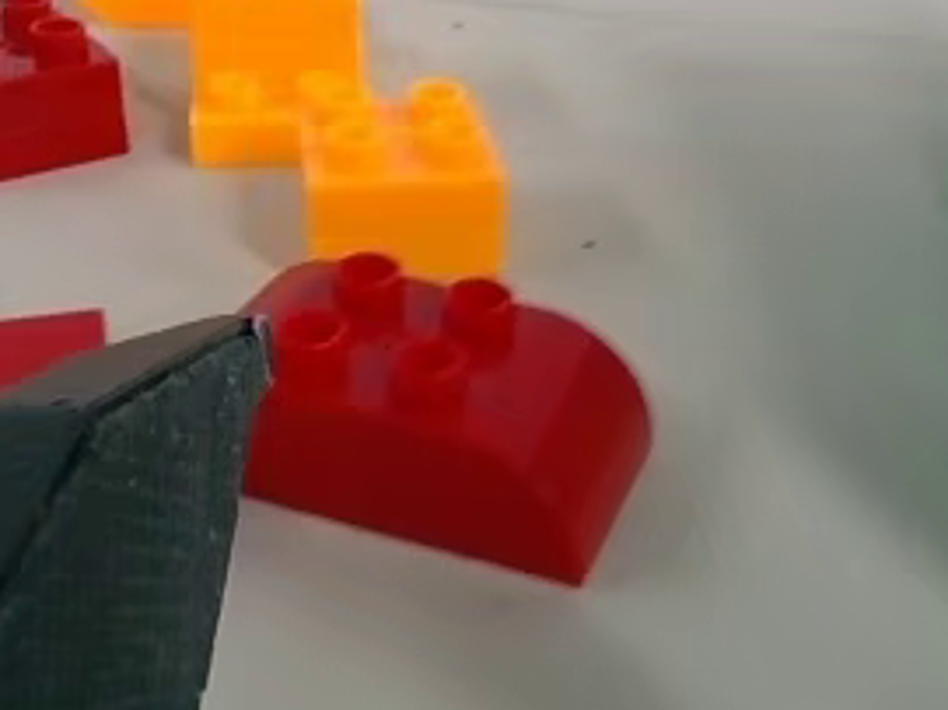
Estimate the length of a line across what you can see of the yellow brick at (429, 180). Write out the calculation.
Actual span ≈ 3.3 cm
Endpoints: (302, 180), (505, 180)
Apparent span = 505 − 302 = 203 px
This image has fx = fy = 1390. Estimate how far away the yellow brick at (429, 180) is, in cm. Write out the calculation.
Depth = focal length × actual span ÷ apparent span = 1390 × 3.3 ÷ 203 = 22.6 cm
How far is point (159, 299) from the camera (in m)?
0.231
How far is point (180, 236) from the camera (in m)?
0.249
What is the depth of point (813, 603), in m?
0.187
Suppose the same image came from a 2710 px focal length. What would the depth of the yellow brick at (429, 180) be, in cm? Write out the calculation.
Depth = focal length × actual span ÷ apparent span = 2710 × 3.3 ÷ 203 = 44.1 cm
